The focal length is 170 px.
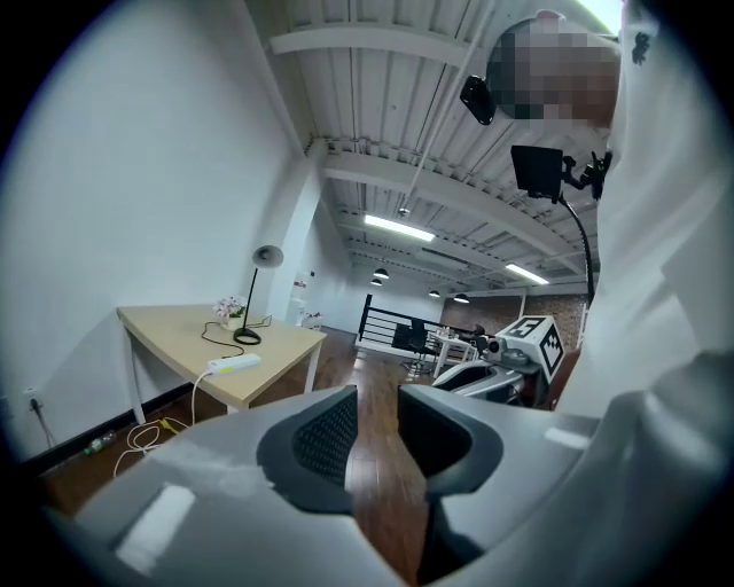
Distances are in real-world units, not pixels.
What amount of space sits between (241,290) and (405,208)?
2.241 m

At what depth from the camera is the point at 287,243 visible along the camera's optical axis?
1.686 meters

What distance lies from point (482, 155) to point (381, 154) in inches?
46.77

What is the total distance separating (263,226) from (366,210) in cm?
223.9

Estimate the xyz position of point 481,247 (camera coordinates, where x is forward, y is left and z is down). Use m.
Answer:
(3.217, -2.334, -1.037)

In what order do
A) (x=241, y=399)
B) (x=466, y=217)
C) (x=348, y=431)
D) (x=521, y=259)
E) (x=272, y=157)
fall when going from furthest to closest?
(x=521, y=259) > (x=466, y=217) > (x=272, y=157) > (x=241, y=399) > (x=348, y=431)

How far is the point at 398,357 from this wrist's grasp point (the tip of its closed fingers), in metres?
3.612

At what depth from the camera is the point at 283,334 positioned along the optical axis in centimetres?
104.9

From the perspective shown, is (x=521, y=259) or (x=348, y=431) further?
(x=521, y=259)

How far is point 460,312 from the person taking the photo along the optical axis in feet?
14.508

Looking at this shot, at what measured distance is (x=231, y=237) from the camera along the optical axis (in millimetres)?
1166

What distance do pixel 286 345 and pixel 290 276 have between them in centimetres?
127.9

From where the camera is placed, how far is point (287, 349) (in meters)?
0.830

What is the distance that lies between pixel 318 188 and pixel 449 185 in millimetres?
1640

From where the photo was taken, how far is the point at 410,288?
426.2 centimetres

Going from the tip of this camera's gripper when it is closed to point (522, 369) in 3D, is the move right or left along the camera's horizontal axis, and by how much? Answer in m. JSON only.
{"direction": "right", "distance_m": 0.176}

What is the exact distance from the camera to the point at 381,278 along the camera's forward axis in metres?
4.297

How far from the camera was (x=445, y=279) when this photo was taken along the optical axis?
4276 millimetres

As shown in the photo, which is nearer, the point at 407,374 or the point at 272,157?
the point at 272,157

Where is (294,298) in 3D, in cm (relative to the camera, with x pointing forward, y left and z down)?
(235.6, 108.2, 3.5)

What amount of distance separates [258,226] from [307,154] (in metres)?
1.058

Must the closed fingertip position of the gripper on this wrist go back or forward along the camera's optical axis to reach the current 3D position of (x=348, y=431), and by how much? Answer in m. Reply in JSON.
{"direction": "back", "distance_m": 0.019}

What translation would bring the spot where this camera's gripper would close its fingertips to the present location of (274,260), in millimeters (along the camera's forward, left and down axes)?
(650, 464, -223)

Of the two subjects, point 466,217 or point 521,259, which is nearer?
point 466,217

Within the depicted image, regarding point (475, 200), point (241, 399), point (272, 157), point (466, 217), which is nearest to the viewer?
point (241, 399)

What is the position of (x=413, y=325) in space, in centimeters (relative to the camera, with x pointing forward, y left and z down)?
(305.8, -78.4, 52.3)

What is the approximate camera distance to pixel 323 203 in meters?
2.650
